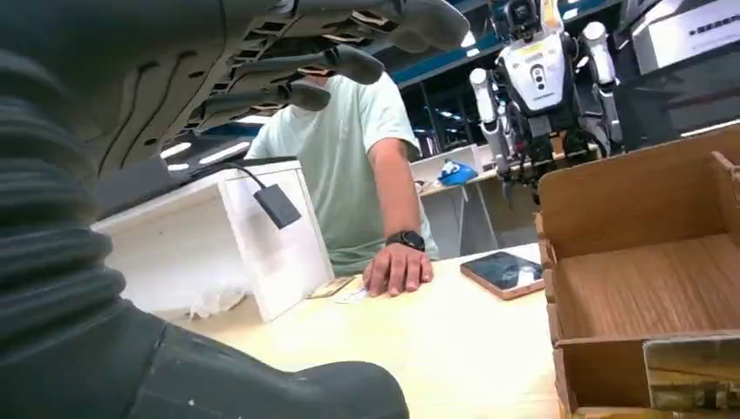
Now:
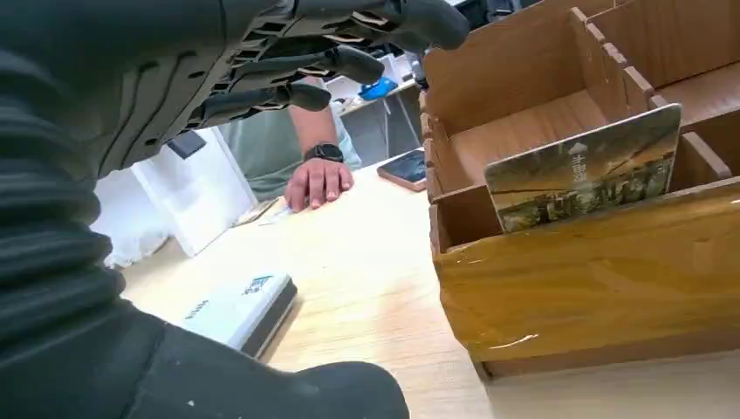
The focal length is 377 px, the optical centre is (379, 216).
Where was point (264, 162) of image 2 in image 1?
[345, 236]
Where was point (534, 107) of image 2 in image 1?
[659, 244]
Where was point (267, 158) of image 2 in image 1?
[349, 232]
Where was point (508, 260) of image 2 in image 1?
out of view
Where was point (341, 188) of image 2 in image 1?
[421, 280]
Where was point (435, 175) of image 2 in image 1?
[556, 313]
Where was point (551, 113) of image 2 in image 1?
[681, 253]
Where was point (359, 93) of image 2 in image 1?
[439, 178]
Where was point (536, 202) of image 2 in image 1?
[702, 386]
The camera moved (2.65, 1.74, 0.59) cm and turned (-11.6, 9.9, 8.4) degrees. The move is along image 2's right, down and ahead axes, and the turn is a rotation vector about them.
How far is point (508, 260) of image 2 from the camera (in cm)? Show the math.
Same point in image 1: out of view, so can't triangulate
Depth by eye ≈ 13.6 cm
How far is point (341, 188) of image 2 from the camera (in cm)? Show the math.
Same point in image 1: (421, 280)
Lens distortion: small
Without the rotation = (421, 280) rotated by (11.6, -9.9, -8.4) degrees = (359, 201)
Shift in x = 359 − 341 = 18 px
Pixels from centre = 359 − 379 = -20 px
Depth = (focal length × move right − pixels from centre × move ahead) ÷ shift = (377 × 2.65 − (-20) × 0.59) ÷ 18 = (999.05 − (-11.8)) ÷ 18 = 1010.85 ÷ 18 = 56.2 cm
